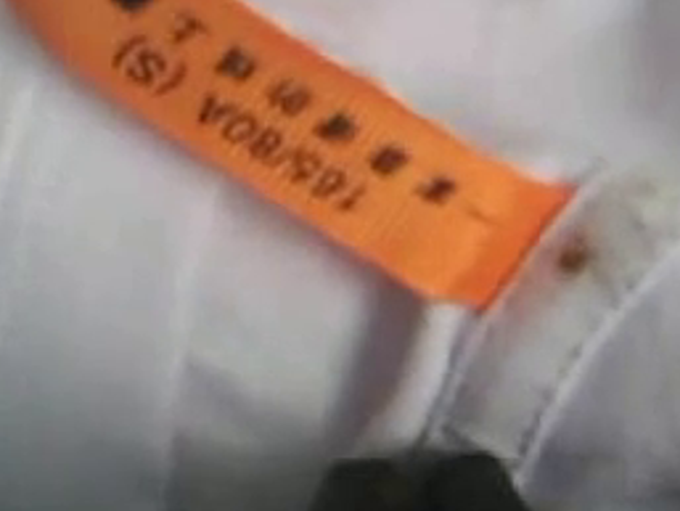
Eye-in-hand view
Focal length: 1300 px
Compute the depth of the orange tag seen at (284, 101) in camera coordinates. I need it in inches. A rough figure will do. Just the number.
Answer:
4
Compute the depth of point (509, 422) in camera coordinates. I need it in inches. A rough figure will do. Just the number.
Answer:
5
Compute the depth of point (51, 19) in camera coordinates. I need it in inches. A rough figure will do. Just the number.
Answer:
4
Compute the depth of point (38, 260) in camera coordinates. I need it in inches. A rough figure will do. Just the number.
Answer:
5
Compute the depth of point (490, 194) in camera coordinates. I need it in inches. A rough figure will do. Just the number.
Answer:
5
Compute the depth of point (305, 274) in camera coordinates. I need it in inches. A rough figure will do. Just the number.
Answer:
5
